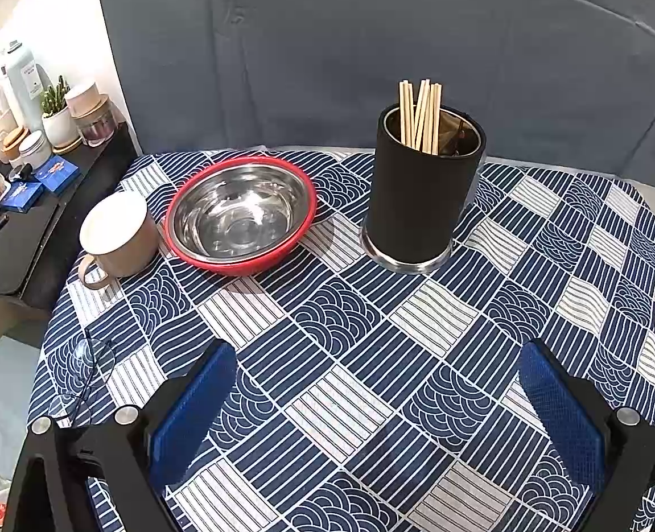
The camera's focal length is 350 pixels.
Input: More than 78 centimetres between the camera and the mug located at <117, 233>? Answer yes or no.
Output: No.
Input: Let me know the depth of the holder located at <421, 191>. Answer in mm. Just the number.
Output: 314
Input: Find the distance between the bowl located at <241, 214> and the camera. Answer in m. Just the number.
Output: 0.431
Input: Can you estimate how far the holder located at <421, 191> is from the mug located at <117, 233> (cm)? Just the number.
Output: 33.9
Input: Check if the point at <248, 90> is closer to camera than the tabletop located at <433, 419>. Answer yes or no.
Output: No.
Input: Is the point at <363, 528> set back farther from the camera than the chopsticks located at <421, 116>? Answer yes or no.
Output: No.
